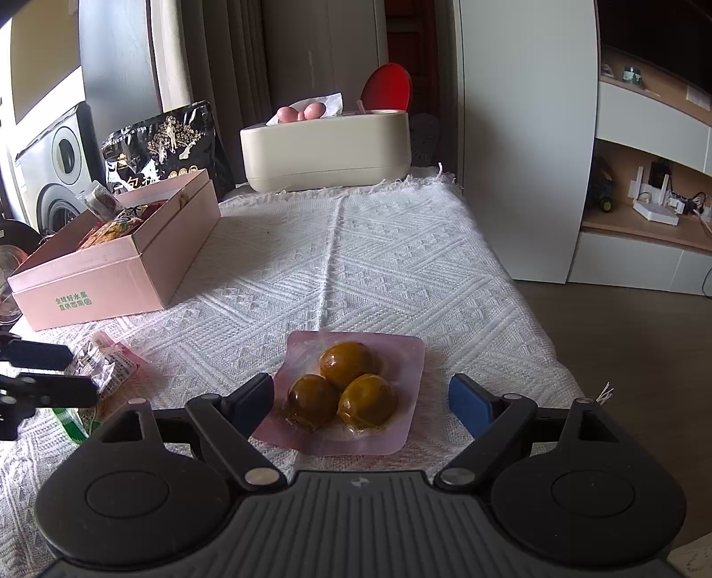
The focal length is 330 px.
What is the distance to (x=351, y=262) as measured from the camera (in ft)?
0.879

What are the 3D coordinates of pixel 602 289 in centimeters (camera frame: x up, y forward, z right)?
(4.2, 105.3, 95.3)

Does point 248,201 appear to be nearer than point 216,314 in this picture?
No

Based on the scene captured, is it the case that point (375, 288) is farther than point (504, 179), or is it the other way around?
point (504, 179)

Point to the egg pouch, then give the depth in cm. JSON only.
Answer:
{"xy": [345, 394], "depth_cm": 14.1}

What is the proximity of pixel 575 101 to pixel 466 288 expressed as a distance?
945 millimetres

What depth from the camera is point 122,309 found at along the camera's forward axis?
0.743ft

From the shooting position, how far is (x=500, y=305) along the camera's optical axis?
0.208m

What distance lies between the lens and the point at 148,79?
479mm

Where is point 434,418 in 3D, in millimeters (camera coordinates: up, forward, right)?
(-55, 146, 35)

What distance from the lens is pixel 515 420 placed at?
3.09 inches

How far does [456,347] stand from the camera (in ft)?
0.599

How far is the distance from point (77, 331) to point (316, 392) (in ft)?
0.827

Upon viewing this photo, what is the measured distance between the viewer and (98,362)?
16.1cm

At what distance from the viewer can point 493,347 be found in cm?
17.9

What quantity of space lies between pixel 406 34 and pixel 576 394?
126.5 centimetres

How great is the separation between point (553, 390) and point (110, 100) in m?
0.971

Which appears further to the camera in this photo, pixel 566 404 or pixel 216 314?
pixel 216 314
